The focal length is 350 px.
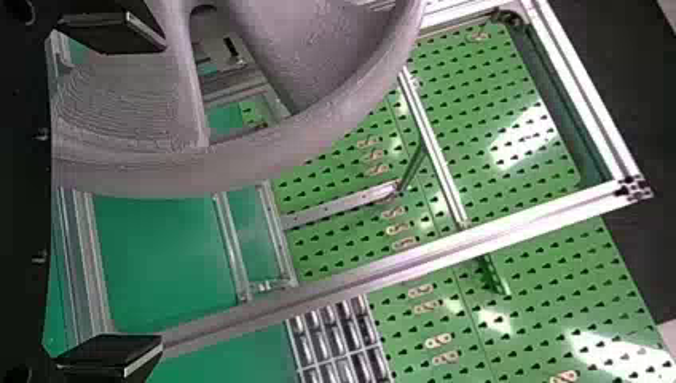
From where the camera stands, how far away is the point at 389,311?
40.67 inches

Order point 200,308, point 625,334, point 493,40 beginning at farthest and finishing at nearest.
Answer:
point 493,40 → point 625,334 → point 200,308

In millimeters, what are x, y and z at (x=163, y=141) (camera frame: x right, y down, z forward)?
(-87, -26, 170)

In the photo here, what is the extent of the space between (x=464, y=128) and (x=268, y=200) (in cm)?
69.2

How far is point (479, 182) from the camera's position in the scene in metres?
1.113

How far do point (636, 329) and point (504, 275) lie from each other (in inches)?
15.79

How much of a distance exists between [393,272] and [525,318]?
3.198 feet

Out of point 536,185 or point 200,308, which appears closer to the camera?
point 200,308

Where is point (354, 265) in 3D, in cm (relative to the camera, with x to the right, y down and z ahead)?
(4.7, 22.1, 107.2)

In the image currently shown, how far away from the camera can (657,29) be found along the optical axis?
1285mm

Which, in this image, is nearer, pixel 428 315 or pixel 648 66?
pixel 428 315

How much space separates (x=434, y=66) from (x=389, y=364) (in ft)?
3.254

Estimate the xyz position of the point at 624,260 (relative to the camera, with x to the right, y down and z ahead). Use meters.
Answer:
(0.920, 0.214, 1.100)

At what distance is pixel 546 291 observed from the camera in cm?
102.9

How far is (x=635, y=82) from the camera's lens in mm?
1243

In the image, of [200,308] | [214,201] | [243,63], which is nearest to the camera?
[243,63]

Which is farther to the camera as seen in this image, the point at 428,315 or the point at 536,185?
the point at 536,185

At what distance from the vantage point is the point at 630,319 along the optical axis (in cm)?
100.5

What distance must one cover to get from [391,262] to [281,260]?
0.839 meters

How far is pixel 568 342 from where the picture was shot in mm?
996

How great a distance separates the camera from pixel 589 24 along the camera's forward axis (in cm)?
129.4

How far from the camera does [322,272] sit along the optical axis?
107.1cm

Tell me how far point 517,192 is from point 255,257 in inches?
32.82
